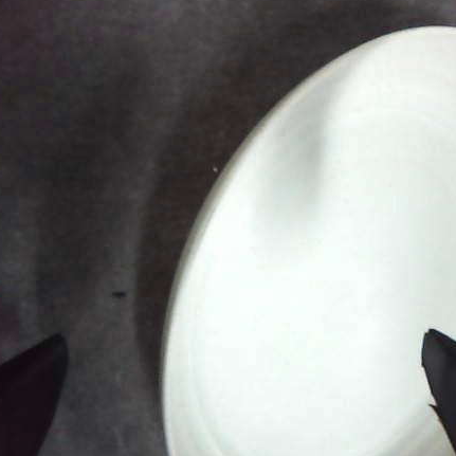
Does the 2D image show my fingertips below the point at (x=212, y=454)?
no

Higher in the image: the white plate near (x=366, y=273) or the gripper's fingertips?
the white plate near (x=366, y=273)

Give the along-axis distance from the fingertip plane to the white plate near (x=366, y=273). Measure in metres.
about 0.065 m

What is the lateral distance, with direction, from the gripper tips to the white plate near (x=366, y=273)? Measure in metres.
0.046 m right

